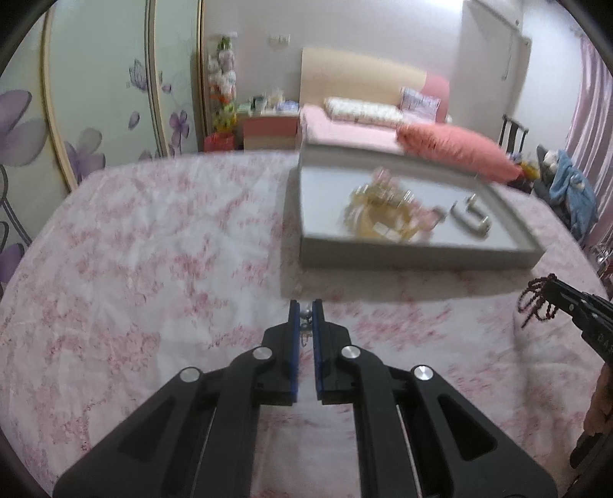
Of pixel (323, 120) and pixel (350, 204), the more remote from the camera is pixel (323, 120).
The depth of pixel (153, 347) is 130 millimetres.
Relative to pixel (293, 442), pixel (325, 102) is further back by 1622 millimetres.
A string stretched from pixel (325, 102) to pixel (293, 442) would measure 2125 millimetres.
The camera sees pixel (352, 225) at a depth of 238 millimetres.
The distance between the lens and pixel (154, 139) is 1094 millimetres.
A string stretched from pixel (350, 204) to pixel (352, 225) would measure 37 millimetres.
